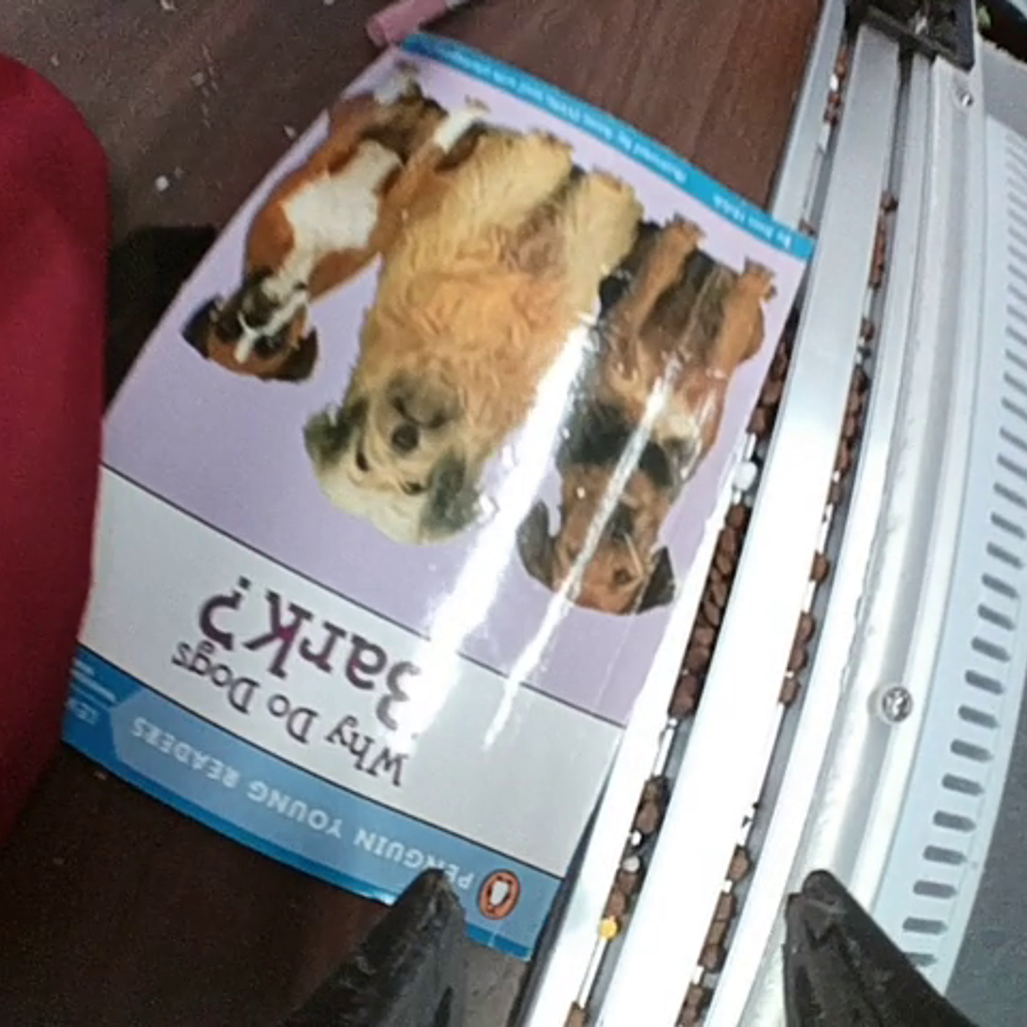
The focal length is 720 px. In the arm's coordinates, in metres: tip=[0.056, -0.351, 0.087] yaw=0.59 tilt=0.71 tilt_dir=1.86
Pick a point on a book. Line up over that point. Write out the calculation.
Book: at (431, 473)
Going straight down, the gripper lands at: (548, 830)
Error right in the picture ≈ -0.032 m
Error up in the picture ≈ 0.084 m
Picture right, in the arm's axes = (cos(yaw), sin(yaw)) = (cos(0.59), sin(0.59)) = (0.831, 0.556)
Picture up, in the arm's axes = (-sin(yaw), cos(yaw)) = (-0.556, 0.831)
Move = error right × picture right + error up × picture up = -0.032 × (0.831, 0.556) + 0.084 × (-0.556, 0.831) = (-0.073, 0.052) m
Target = tip + move = (0.056, -0.351) + (-0.073, 0.052) = (-0.017, -0.299) m
Length of the move = √((-0.073)² + 0.052²) = 0.090 m
Lined up before the move (within 0.02 m)? 0.090 ≥ 0.02, so no
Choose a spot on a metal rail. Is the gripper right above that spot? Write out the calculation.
Metal rail: at (921, 538)
Going straight down, the gripper lands at: (548, 830)
Error right in the picture ≈ 0.114 m
Error up in the picture ≈ 0.080 m
Picture right, in the arm's axes = (cos(yaw), sin(yaw)) = (cos(0.59), sin(0.59)) = (0.831, 0.556)
Picture up, in the arm's axes = (-sin(yaw), cos(yaw)) = (-0.556, 0.831)
Move = error right × picture right + error up × picture up = 0.114 × (0.831, 0.556) + 0.080 × (-0.556, 0.831) = (0.050, 0.130) m
Target = tip + move = (0.056, -0.351) + (0.050, 0.130) = (0.106, -0.221) m
Length of the move = √(0.050² + 0.130²) = 0.139 m
Lined up (within 0.02 m)? 0.139 ≥ 0.02, so no
